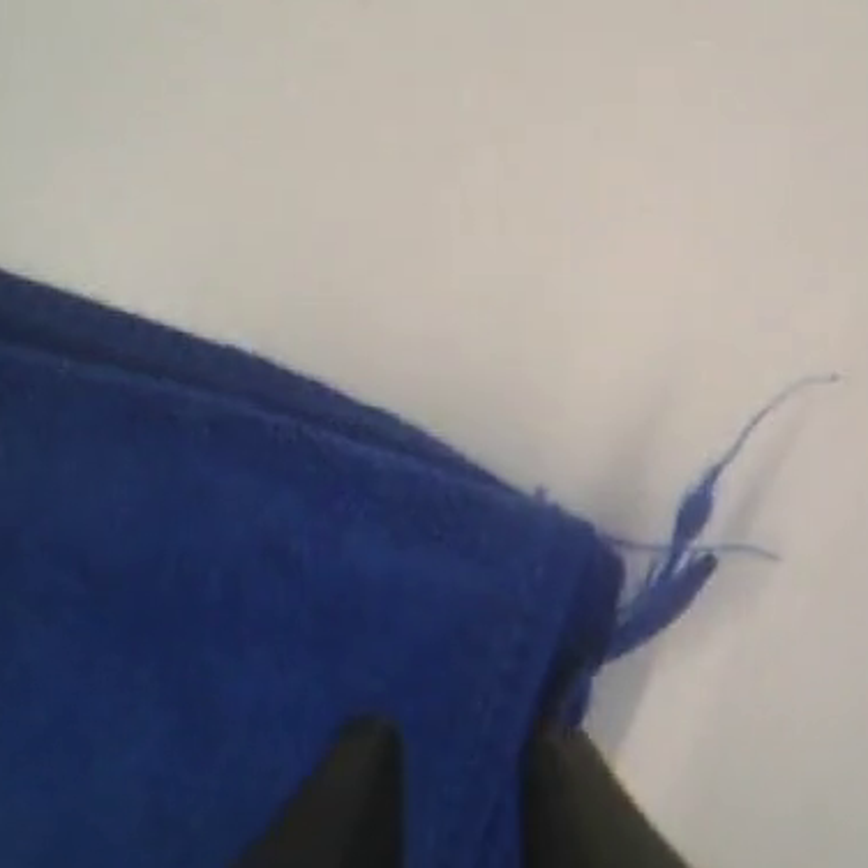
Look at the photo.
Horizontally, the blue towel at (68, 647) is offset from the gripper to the left.
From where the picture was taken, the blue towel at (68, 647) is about eighteen centimetres away.
